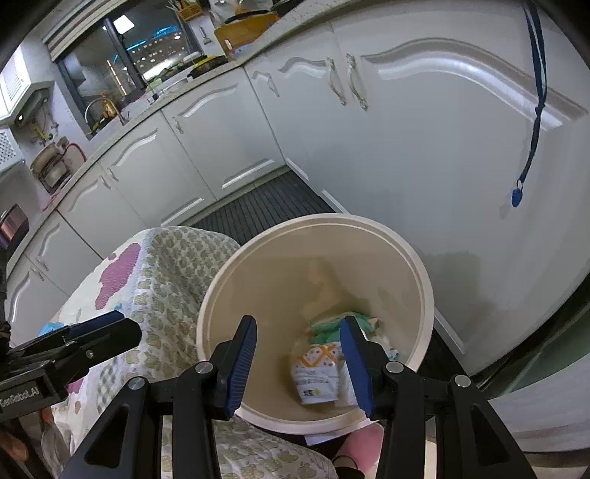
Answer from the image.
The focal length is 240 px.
What's the distance to the surface at (426,291) from the camera position? No need to be exact. 8 inches
Let me know whether the surface at (252,216) is farther from the camera than 30 inches. (Y/N) Y
Give the 3D distance separating the surface at (399,181) and the surface at (206,267). No need to be exact. 16 inches
depth from camera for the surface at (399,181)
No need to be exact. 16 inches
I'd like the distance from the camera to the surface at (204,95). No need to be exact. 38 inches
Guess how far the surface at (206,267) is from the lens. No need to be exact. 18 inches
